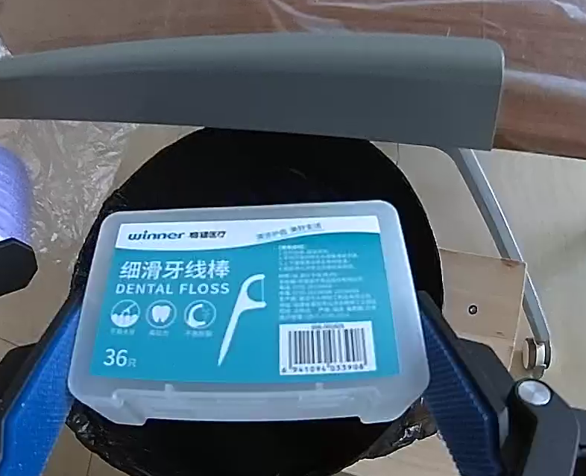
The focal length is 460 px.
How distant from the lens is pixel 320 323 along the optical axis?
0.323ft

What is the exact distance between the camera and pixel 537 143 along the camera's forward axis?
0.397 feet

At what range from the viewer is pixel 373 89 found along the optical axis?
117 mm

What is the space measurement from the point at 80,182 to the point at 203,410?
20.48 inches

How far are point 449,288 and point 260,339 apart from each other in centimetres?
38.9

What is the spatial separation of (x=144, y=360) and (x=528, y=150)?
0.120 metres

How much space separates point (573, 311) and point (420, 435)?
2.373ft

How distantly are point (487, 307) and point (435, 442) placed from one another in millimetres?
142

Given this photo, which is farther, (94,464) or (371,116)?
(94,464)

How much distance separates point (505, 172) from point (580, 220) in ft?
0.656

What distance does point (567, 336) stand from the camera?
2.501 ft

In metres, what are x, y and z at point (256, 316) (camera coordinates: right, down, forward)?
(-0.008, 0.017, 0.100)

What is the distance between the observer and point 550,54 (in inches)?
4.63

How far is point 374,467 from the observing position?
392 mm

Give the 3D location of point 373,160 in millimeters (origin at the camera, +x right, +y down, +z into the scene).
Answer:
(44, -42, 247)

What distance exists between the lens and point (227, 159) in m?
0.306

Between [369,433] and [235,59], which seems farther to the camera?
[369,433]

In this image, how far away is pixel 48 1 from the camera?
21.0 cm

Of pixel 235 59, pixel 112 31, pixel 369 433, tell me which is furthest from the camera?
pixel 369 433

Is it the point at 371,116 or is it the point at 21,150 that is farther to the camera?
the point at 21,150

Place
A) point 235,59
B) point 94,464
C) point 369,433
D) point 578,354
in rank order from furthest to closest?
point 94,464
point 578,354
point 369,433
point 235,59

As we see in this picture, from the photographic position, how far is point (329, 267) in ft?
0.348

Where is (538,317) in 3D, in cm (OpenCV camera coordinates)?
(43.4, 14.9, 72.2)
